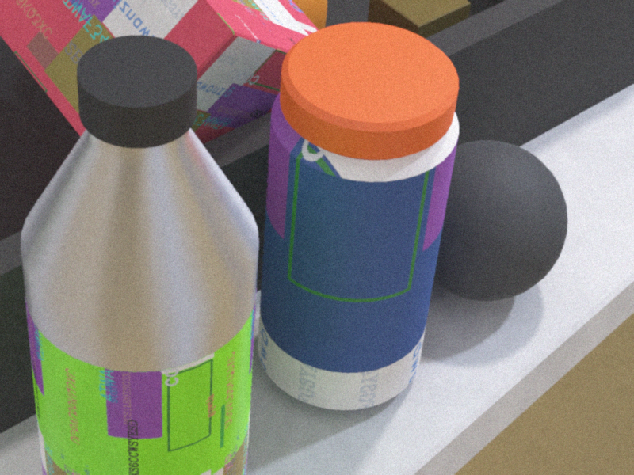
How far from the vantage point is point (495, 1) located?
732 millimetres

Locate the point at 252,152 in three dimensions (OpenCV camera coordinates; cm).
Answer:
(-2.3, -3.0, 52.7)

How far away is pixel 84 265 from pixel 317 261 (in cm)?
11.9

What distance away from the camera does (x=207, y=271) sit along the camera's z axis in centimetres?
38.8

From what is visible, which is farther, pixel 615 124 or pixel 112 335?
pixel 615 124

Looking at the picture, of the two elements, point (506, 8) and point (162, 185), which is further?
point (506, 8)

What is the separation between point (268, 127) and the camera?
0.537 meters

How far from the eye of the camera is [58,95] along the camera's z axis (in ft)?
1.685

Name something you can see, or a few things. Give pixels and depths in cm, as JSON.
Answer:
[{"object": "bottle", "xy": [140, 281], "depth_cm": 38.1}, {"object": "ball", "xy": [499, 222], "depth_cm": 54.2}]

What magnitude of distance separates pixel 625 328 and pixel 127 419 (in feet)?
4.716

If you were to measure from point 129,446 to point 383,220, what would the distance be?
111mm

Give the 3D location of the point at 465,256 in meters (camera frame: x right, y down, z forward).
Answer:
(0.055, 0.007, 0.547)

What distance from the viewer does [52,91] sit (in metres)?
0.515

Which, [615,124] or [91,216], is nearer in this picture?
[91,216]

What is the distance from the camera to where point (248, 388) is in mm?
440

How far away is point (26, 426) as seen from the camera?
52.4 cm

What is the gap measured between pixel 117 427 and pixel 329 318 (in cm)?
10.9

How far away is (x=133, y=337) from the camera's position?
388mm
